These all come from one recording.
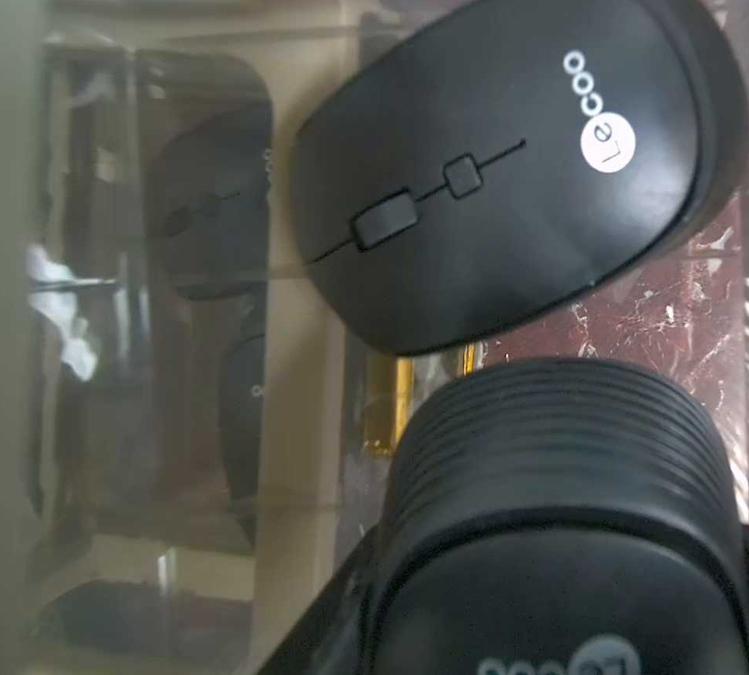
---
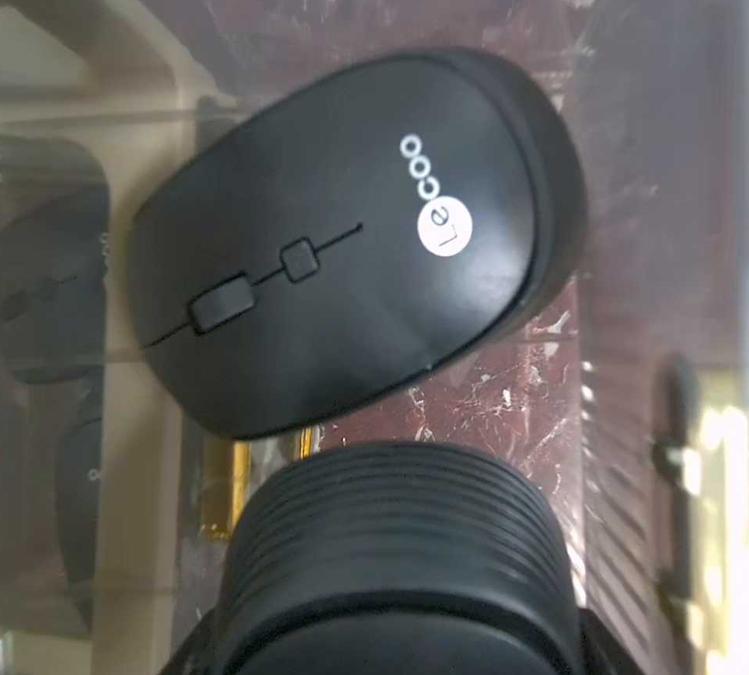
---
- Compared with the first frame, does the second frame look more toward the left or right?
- Right
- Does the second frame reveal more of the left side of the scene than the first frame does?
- No
